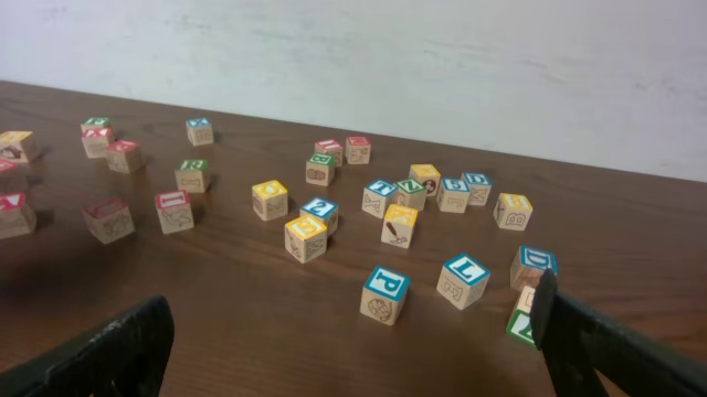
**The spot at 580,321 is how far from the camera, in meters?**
Somewhere near 0.081 m.

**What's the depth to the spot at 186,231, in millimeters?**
About 368 mm.

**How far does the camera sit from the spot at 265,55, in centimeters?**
That's 58.6 cm.

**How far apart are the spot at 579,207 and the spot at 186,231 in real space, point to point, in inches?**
The distance is about 19.1 in.

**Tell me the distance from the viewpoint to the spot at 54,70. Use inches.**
About 26.4 in.

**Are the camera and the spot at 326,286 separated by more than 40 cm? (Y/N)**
N

